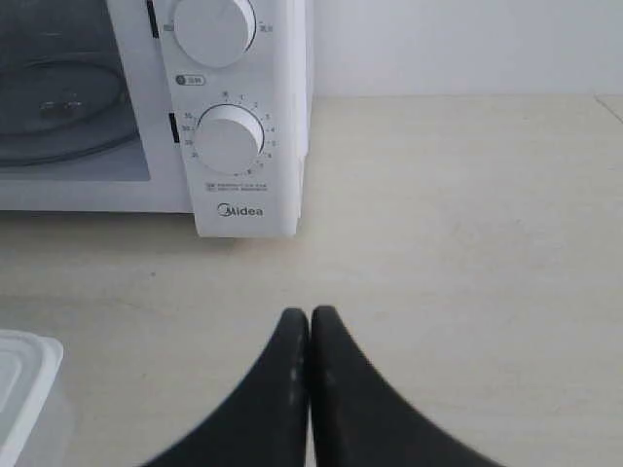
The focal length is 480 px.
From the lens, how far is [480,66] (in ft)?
2.108

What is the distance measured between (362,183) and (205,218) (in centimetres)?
18.1

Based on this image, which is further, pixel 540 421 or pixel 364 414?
pixel 540 421

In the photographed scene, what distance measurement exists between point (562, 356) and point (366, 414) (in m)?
0.296

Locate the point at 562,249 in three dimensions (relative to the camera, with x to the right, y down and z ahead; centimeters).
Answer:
(20.9, 3.0, 40.2)

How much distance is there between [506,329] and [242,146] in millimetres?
220

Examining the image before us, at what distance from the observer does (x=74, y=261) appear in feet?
1.315

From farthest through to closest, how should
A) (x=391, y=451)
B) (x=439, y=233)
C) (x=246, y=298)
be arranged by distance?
(x=439, y=233), (x=246, y=298), (x=391, y=451)

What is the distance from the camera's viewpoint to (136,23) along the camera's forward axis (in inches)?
12.60

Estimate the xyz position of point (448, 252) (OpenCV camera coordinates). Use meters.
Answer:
(0.115, 0.033, 0.401)

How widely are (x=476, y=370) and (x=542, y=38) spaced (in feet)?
1.595

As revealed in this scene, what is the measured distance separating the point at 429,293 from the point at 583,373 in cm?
10.8

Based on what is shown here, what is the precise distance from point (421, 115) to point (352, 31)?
0.139 m

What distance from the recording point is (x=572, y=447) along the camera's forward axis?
0.875ft

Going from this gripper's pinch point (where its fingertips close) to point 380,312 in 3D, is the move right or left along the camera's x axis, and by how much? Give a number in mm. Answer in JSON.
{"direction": "right", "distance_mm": 52}

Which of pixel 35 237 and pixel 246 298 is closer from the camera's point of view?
pixel 246 298

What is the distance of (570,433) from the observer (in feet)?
0.897

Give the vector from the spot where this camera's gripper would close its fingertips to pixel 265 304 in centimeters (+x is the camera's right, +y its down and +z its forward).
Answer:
(-3.3, 3.6, 23.7)

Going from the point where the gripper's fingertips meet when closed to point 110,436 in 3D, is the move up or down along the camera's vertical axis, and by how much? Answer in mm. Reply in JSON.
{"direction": "down", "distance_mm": 96}

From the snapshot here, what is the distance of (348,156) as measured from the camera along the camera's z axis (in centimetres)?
54.0

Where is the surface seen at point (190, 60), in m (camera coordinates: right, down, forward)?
(-0.075, -0.095, 0.301)

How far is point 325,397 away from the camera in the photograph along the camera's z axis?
83mm

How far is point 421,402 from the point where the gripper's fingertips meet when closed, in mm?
201

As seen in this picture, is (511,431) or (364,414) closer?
(364,414)

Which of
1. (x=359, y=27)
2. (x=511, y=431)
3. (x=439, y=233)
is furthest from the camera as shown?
(x=359, y=27)

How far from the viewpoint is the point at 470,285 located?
14.52 inches

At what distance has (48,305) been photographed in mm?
360
